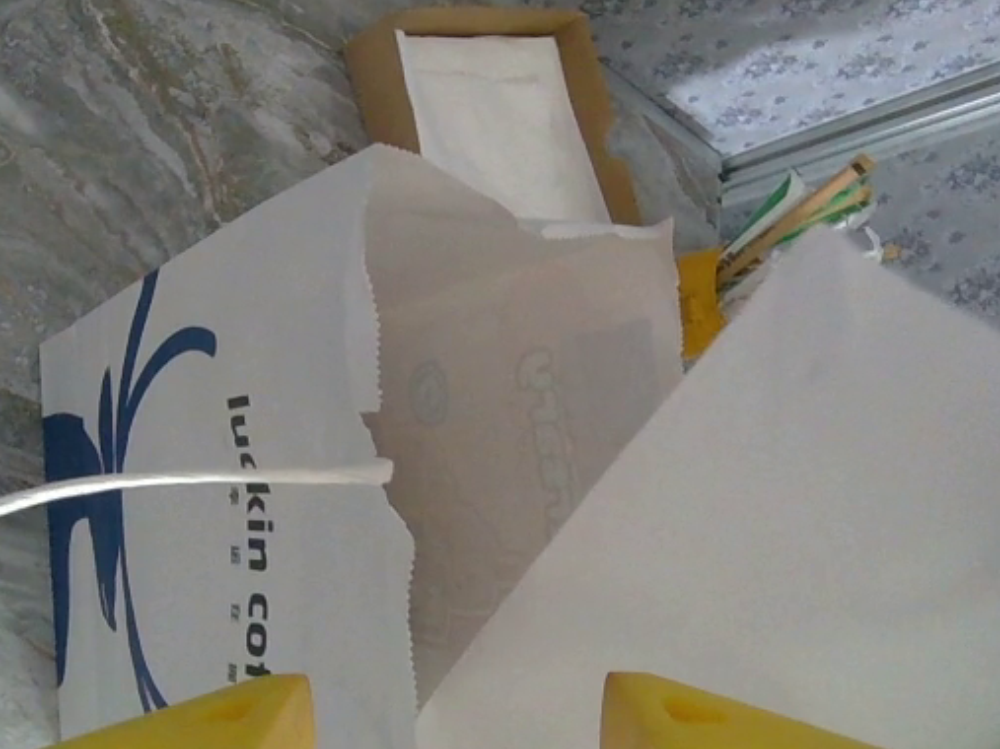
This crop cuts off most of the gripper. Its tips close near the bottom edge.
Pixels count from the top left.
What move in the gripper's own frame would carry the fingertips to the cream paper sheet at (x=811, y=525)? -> 82mm to the right / 25mm down / 82mm forward.
